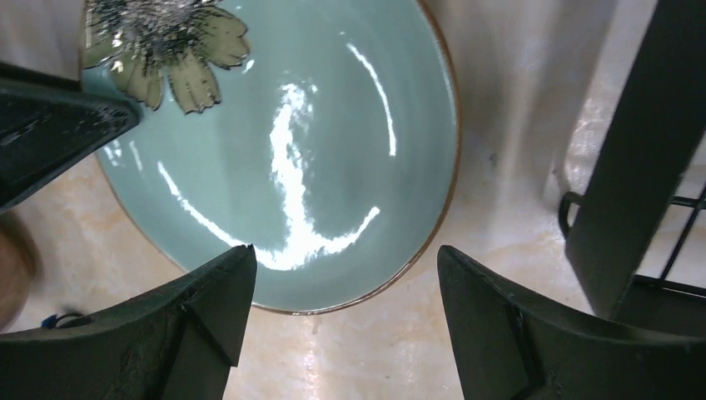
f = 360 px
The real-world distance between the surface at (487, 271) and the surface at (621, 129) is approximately 6.1 centimetres.
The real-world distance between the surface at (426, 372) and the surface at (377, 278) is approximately 7.8 centimetres.
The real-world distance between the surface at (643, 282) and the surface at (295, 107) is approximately 16.3 centimetres.
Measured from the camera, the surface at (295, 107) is 17.8 centimetres away.
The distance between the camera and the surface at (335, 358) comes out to 23.8 centimetres.
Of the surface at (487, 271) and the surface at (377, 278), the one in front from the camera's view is the surface at (487, 271).
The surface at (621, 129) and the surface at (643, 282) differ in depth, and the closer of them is the surface at (621, 129).
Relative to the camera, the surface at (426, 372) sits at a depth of 21.8 centimetres.
